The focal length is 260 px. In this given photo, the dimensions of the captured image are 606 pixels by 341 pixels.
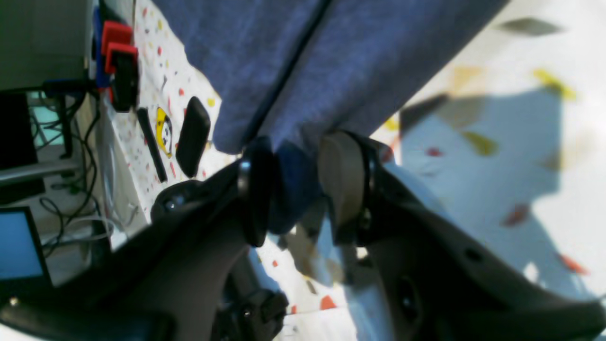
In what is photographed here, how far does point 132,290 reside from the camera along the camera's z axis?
50mm

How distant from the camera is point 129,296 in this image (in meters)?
0.050
